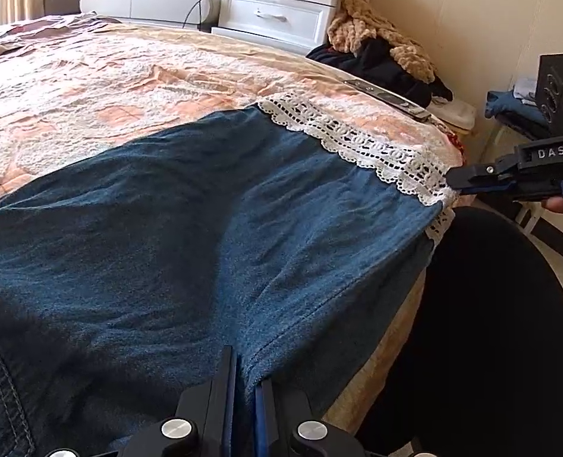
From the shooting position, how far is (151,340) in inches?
4.87

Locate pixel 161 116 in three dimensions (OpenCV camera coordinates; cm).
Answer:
(-12.1, -11.9, 35.4)

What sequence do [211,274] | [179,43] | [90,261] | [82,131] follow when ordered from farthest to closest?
1. [179,43]
2. [82,131]
3. [211,274]
4. [90,261]

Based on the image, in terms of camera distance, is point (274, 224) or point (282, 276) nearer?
point (282, 276)

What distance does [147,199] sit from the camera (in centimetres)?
17.7

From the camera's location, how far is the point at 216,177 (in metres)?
0.219

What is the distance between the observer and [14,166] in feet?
0.796

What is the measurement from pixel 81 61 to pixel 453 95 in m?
1.369

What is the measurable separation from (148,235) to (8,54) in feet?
2.627

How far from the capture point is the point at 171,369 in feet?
0.378

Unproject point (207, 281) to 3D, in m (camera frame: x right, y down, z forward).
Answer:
(-0.033, 0.024, 0.159)

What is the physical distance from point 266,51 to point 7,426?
0.708 metres

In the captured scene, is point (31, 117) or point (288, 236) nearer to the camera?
point (288, 236)

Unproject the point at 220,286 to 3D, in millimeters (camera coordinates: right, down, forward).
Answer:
(-27, 25, 159)

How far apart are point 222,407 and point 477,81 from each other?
1636 millimetres

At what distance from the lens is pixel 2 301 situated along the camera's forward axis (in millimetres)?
104

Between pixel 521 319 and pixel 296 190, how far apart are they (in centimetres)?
19.0

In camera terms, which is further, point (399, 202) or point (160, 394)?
point (399, 202)

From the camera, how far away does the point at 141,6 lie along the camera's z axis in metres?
1.600

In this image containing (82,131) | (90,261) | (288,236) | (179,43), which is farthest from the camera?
(179,43)

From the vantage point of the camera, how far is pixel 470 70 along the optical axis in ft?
4.258

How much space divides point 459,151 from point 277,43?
1074 mm

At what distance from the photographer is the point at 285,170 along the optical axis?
255 millimetres
